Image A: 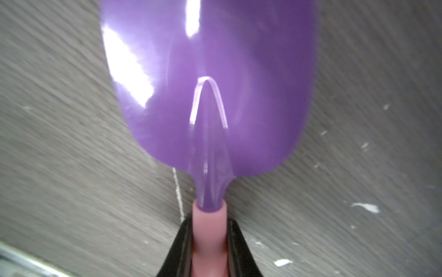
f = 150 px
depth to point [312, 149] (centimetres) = 7.5
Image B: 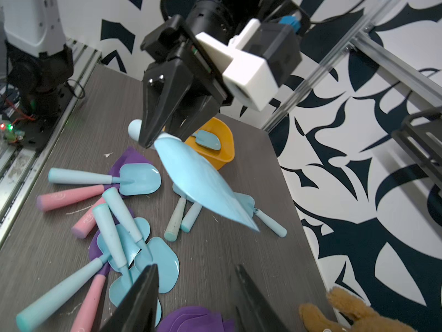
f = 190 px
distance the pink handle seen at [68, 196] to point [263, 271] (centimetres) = 43.9
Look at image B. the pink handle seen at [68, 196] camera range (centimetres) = 28.8
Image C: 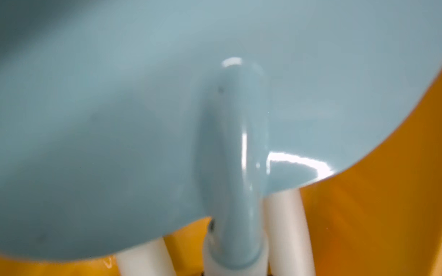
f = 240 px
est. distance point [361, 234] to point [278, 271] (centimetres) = 4.3
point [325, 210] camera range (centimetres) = 13.0
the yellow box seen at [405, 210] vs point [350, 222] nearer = yellow box seen at [405, 210]
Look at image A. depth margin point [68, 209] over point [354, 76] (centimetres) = 3.3
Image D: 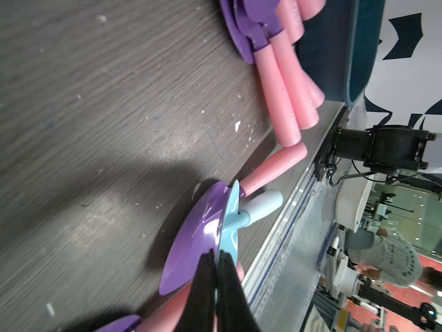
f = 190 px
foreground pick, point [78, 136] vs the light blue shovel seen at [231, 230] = point [78, 136]
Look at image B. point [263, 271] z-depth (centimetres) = 45.8
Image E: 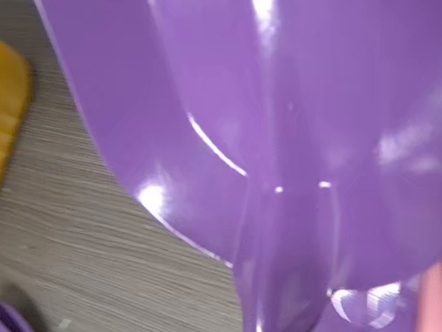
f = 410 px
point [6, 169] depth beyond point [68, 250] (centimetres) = 5.7
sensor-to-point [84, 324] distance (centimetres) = 35.3
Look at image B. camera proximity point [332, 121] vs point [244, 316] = point [244, 316]
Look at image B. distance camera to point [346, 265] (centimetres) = 55.0
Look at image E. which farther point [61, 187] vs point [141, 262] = point [61, 187]
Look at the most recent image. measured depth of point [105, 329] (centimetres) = 34.3
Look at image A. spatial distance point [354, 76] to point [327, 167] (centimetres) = 4.0
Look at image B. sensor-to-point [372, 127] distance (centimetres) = 58.0
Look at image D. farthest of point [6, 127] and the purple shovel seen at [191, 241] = purple shovel seen at [191, 241]
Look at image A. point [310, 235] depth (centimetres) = 9.5
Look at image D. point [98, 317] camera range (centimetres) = 12.4
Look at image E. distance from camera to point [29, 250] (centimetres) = 39.8
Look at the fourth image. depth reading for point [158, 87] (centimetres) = 12.0
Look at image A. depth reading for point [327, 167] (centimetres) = 7.8
